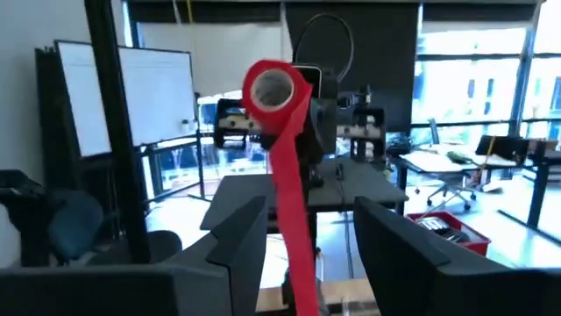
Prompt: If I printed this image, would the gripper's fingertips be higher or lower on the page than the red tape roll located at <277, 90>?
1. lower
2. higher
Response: 1

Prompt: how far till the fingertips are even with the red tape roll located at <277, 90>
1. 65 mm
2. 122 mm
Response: 1

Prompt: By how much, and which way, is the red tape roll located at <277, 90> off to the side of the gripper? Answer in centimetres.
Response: 1.5 cm left

